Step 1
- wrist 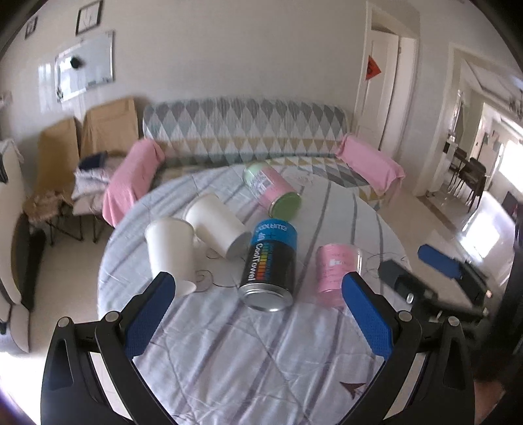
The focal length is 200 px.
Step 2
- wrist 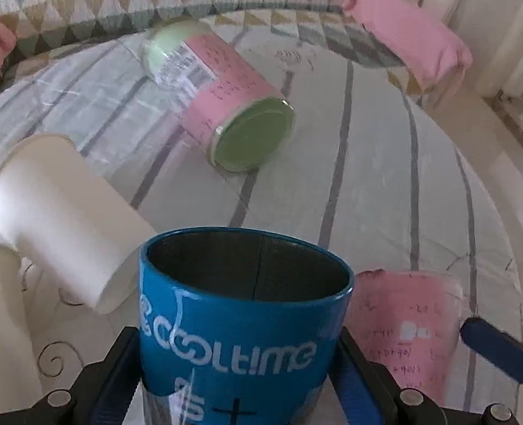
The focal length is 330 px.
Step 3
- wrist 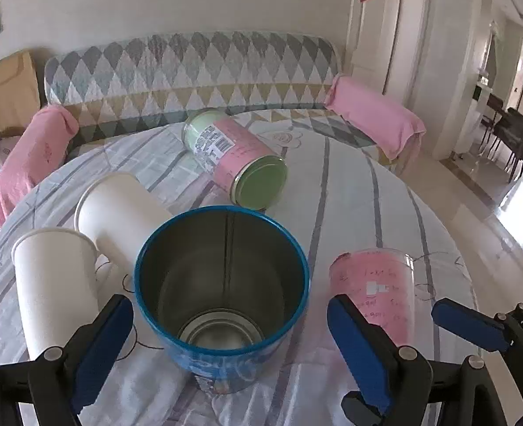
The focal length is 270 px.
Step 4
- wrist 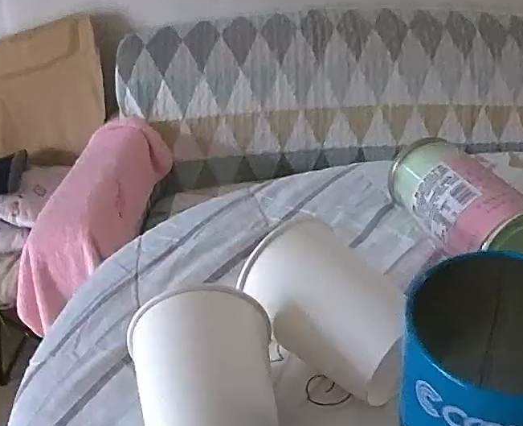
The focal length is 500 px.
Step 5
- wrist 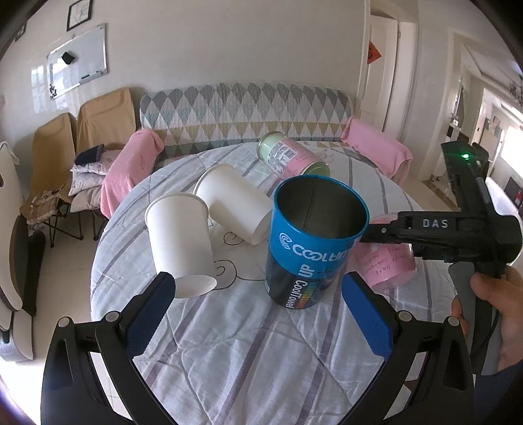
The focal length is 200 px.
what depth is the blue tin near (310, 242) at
Roughly 10.7 cm
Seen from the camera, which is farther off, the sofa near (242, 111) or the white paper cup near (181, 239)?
The sofa
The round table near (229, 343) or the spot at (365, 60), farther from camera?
The spot at (365, 60)
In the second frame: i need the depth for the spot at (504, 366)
Roughly 12.5 cm
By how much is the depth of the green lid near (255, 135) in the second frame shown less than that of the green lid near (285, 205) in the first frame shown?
13.4 cm
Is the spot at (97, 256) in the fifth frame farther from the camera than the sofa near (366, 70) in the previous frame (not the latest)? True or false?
False
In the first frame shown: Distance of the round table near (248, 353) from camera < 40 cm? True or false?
True
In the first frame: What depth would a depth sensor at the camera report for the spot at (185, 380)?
Roughly 14.8 cm
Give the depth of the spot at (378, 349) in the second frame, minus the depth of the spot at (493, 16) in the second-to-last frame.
-118.1 cm
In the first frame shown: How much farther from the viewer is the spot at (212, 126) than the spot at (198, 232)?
Roughly 92.2 cm
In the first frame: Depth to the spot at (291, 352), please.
Roughly 18.4 cm
